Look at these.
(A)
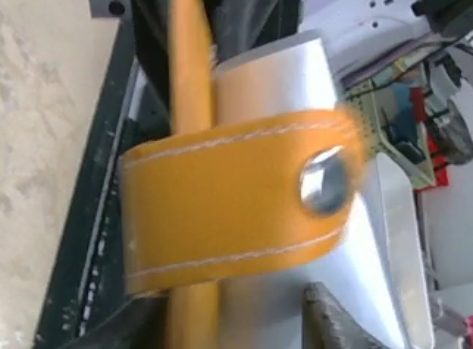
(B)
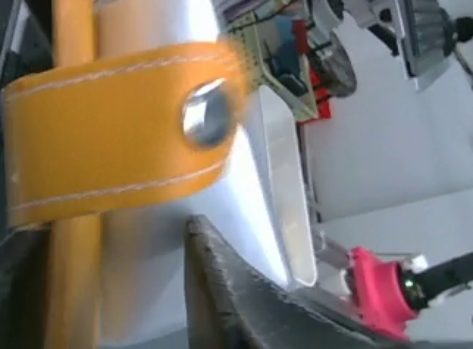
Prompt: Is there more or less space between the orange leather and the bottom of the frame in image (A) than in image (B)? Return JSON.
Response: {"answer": "less"}

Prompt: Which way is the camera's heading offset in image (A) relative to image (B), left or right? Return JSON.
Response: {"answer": "left"}

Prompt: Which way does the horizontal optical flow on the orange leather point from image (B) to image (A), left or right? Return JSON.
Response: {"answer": "right"}

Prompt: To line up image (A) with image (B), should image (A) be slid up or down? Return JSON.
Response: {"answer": "up"}

